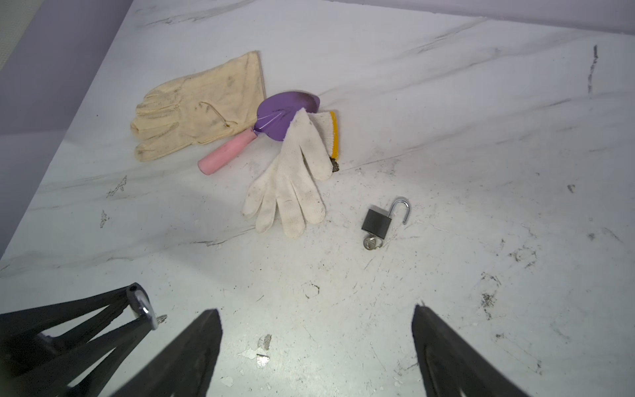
In standard image coordinates, is the x value of the yellow leather glove seen at x=199, y=108 less than half the image width?
=> yes
Suppose a check flags an error unless the yellow leather glove seen at x=199, y=108 sits right of the gripper from the camera's view. Would the check pass?
=> no
If you spun the picture half a turn, which of the purple trowel seen at x=278, y=108 or the white knitted glove seen at x=285, y=186 would sit lower in the frame?
=> the purple trowel
